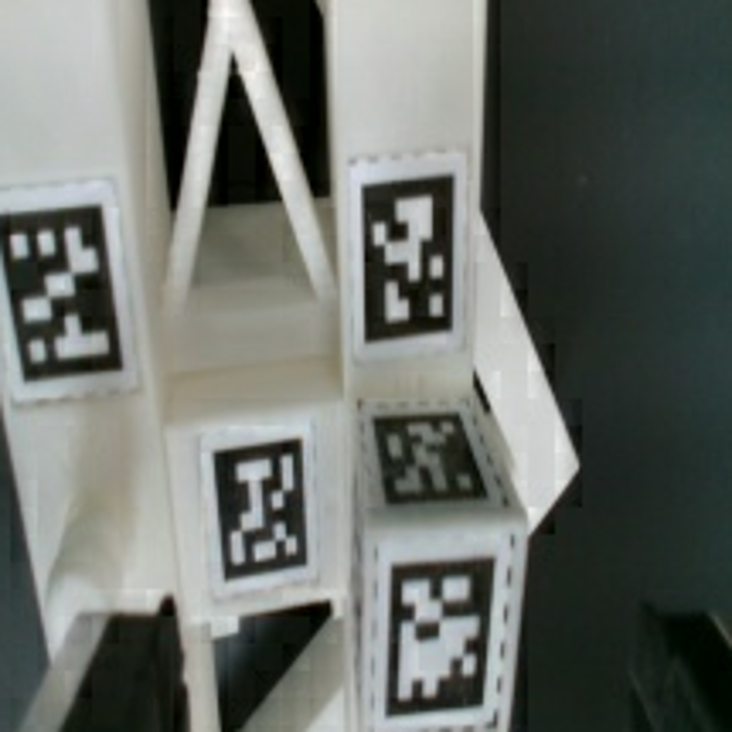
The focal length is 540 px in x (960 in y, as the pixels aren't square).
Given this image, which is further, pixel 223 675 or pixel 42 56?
pixel 223 675

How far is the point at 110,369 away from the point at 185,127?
0.328ft

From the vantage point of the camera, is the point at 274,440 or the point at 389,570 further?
the point at 274,440

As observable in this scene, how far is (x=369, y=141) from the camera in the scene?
0.107m

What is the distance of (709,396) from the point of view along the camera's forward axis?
25.3 centimetres

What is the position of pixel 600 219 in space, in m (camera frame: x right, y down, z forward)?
(0.098, -0.034, 0.225)

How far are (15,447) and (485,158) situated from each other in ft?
0.540

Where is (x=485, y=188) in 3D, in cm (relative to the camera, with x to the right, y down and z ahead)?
(4.7, -4.0, 21.4)

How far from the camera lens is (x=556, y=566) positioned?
0.263 meters

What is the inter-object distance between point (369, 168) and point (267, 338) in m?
0.034

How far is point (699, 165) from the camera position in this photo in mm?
227

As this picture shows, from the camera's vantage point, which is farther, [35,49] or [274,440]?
[274,440]

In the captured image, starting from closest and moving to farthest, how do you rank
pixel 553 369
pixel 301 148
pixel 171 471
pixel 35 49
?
pixel 35 49 < pixel 171 471 < pixel 301 148 < pixel 553 369

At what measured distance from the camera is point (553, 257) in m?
0.225

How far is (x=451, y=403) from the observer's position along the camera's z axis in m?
0.121

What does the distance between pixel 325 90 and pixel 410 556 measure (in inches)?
5.21

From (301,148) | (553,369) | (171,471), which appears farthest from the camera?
(553,369)

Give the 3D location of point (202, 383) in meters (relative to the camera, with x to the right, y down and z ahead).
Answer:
(-0.037, 0.002, 0.122)

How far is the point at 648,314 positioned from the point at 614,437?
3.5 centimetres

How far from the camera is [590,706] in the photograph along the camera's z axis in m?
0.288

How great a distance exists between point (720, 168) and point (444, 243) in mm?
179

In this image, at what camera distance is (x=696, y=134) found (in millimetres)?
223

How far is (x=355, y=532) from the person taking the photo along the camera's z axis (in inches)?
4.45
